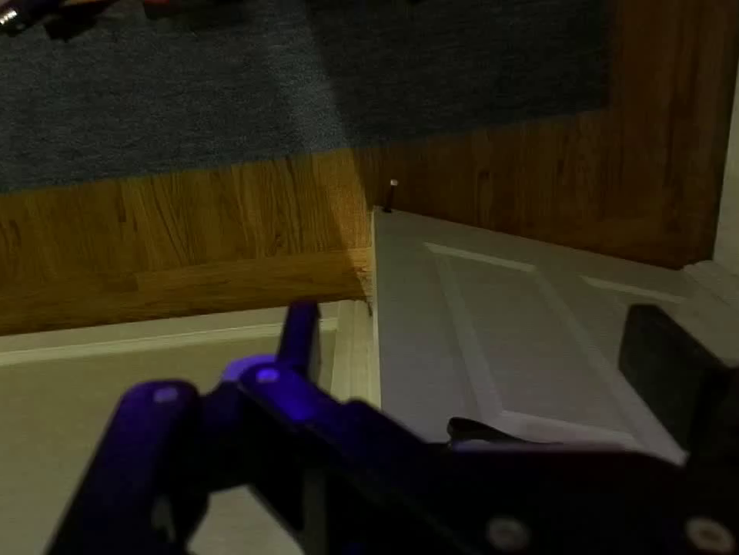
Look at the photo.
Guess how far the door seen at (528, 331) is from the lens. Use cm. 89.2 cm
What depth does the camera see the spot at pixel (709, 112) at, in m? 1.299 m
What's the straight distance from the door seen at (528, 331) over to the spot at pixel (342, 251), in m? 0.671 m
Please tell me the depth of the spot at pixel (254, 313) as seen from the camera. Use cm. 152.8 cm
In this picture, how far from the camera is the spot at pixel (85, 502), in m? 0.082 m
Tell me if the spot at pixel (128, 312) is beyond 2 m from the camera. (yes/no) no
